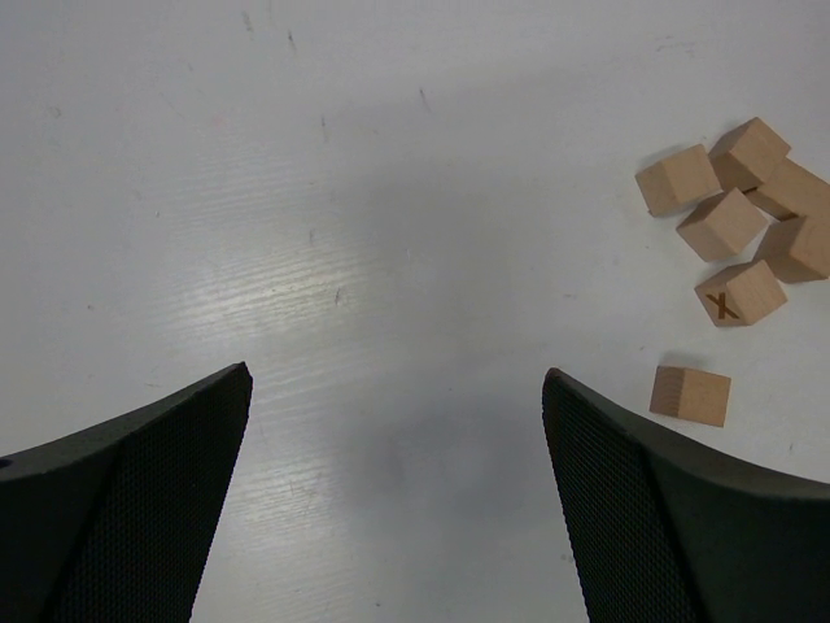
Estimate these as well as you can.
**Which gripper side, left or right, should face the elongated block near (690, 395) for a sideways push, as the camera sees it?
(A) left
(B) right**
(B)

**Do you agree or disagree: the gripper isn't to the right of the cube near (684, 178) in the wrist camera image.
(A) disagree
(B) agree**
(B)

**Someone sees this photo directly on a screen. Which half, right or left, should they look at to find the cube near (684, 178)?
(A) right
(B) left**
(A)

